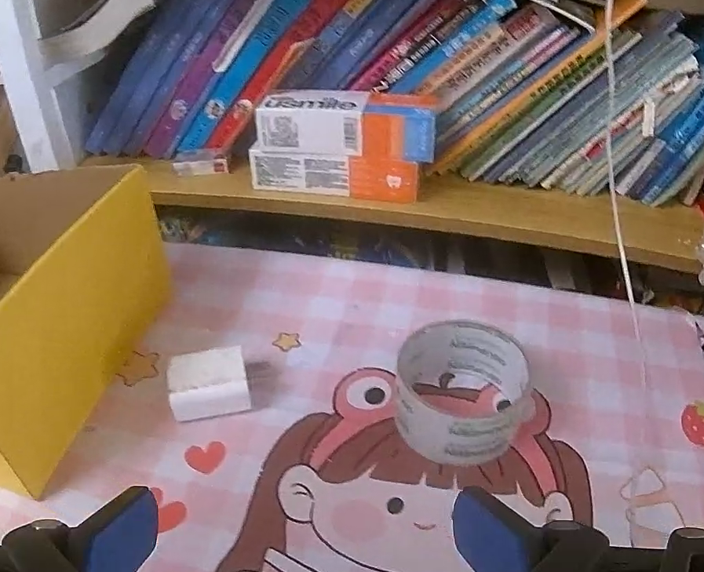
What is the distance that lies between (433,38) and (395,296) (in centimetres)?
21.4

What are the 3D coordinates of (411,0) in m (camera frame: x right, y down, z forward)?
(0.052, -0.234, 0.437)

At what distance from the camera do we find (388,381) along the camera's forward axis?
0.39m

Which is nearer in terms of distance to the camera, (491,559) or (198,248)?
(491,559)

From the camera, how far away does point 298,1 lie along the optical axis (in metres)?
0.46

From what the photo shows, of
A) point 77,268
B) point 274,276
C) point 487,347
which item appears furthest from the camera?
point 274,276

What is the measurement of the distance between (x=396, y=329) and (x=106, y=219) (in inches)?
8.57

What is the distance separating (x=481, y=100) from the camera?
1.581 ft

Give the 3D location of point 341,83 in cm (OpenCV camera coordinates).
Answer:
(-0.7, -17.8, 49.2)

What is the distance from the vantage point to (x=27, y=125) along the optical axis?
0.48m

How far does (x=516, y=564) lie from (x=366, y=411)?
27.1cm

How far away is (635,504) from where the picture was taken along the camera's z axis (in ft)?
0.99

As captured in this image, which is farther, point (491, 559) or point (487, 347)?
point (487, 347)

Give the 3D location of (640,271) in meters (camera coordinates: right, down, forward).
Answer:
(0.310, -0.022, 0.575)

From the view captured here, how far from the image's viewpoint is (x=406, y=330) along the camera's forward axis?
42.3 centimetres

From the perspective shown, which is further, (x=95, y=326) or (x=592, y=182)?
(x=592, y=182)

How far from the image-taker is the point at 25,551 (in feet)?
0.24

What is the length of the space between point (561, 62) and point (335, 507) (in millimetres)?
367

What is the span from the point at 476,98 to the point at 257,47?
0.640ft

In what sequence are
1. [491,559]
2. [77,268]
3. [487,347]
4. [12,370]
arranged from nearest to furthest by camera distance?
[491,559] → [12,370] → [77,268] → [487,347]

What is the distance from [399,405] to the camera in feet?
1.11

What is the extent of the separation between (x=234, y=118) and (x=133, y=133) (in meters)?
0.12

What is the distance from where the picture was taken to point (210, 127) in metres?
0.54
